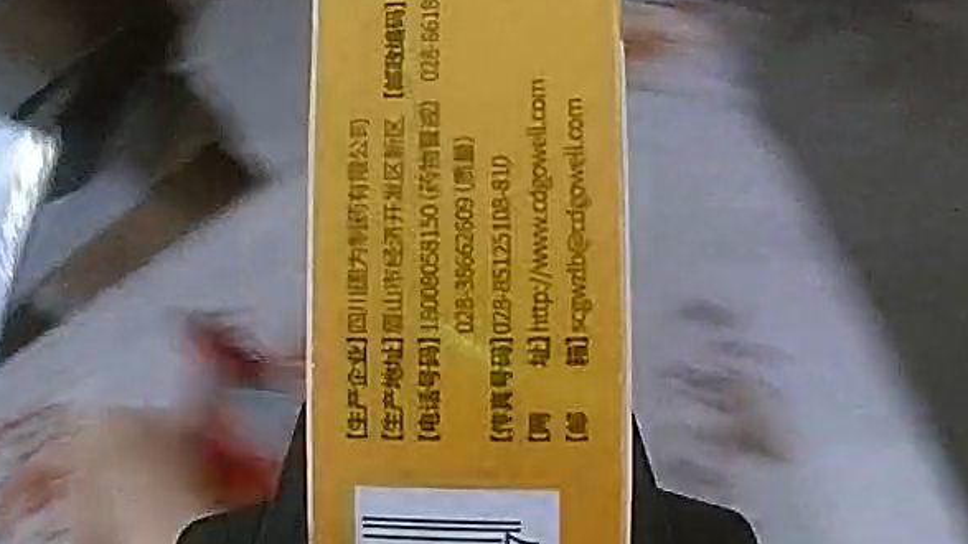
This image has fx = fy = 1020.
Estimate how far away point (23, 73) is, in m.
1.772
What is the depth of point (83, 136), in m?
1.233
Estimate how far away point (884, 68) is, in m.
1.090
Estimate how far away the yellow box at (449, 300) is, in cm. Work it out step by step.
Actual size ≈ 2.9 cm
Edge pixels: (312, 300), (624, 300)
Size in pixels = 624 − 312 = 312 px
Distance = focal length × actual size / size in pixels = 1020 × 2.9 / 312 = 9.5 cm
